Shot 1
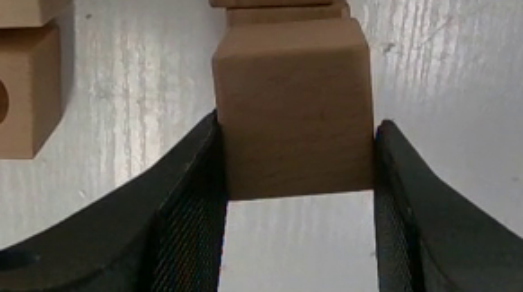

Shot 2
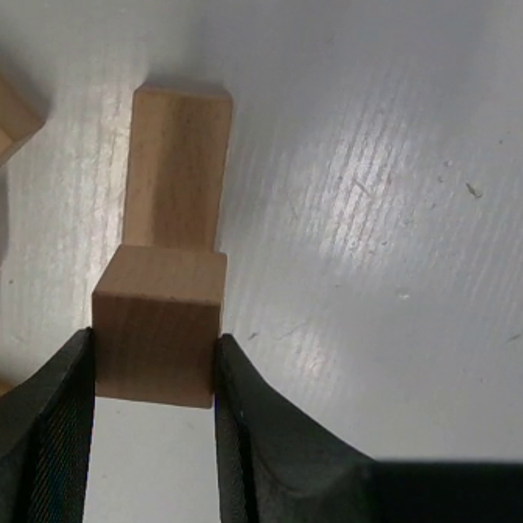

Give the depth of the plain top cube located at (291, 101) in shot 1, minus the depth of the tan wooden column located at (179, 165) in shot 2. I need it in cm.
-4.4
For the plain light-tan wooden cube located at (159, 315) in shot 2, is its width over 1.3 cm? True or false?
true
